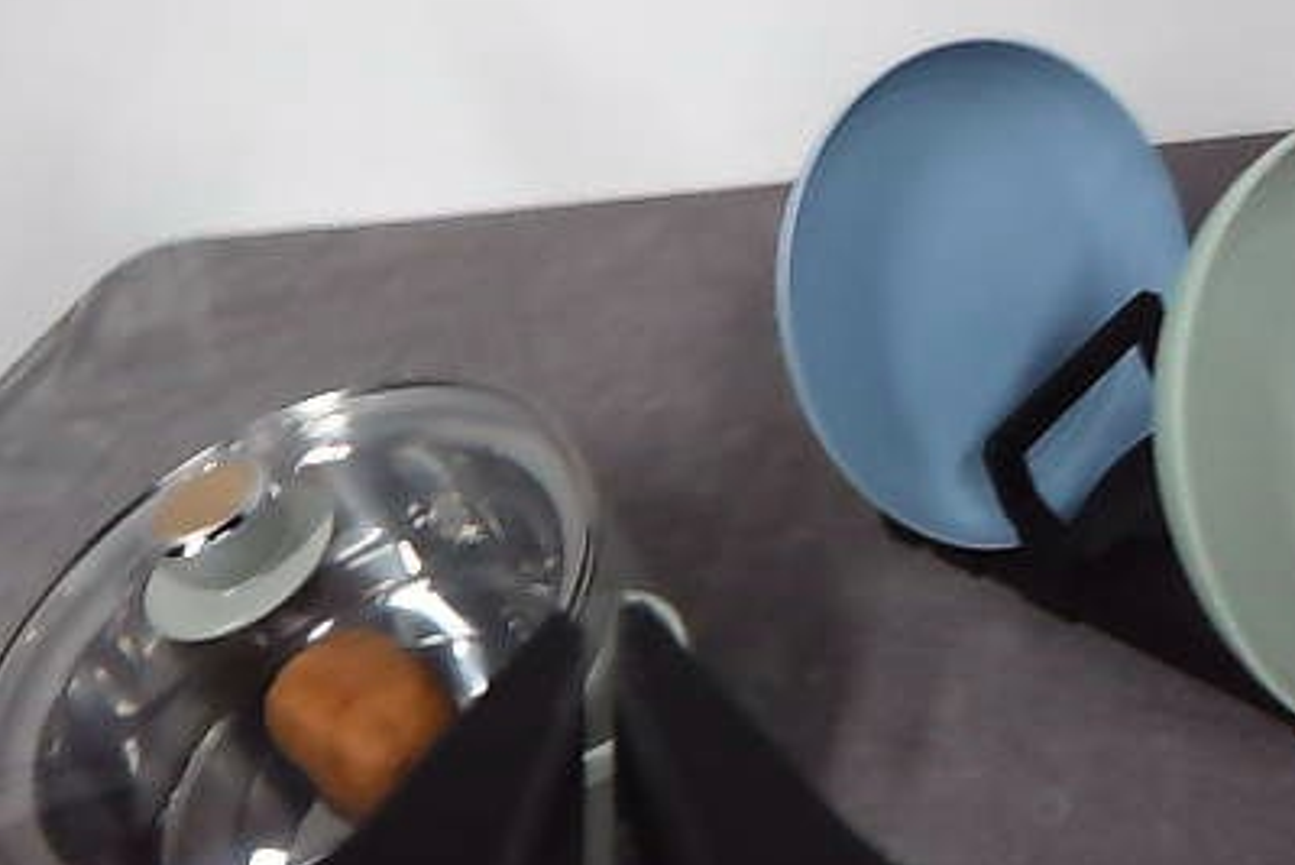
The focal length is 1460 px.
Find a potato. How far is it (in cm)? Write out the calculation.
Location: (354, 707)
Opposite edges: (301, 765), (411, 655)
Apparent size = sqrt((411 - 301)^2 + (765 - 655)^2) = 156 px
Physical size ≈ 5.6 cm
Depth = focal length * physical size / apparent size = 1460 * 5.6 / 156 = 52.4 cm
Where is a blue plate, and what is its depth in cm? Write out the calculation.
Location: (989, 199)
Opposite edges: (843, 469), (1080, 71)
Apparent size = sqrt((1080 - 843)^2 + (469 - 71)^2) = 463 px
Physical size ≈ 18.9 cm
Depth = focal length * physical size / apparent size = 1460 * 18.9 / 463 = 59.6 cm
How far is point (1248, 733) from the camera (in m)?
0.503
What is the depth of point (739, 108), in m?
0.894
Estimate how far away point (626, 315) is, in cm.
84.8
